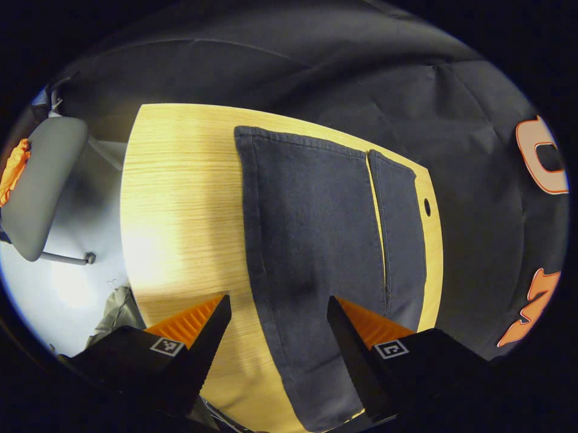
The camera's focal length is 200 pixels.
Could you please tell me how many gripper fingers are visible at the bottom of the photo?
Two gripper fingers

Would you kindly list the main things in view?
A dark piece of fabric on a light wooden table, two black and orange gripper fingers, a grey chair, and a black cloth with orange lettering are in view.

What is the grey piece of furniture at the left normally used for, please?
Sitting on

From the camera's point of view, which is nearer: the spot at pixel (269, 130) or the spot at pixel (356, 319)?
spot at pixel (356, 319)

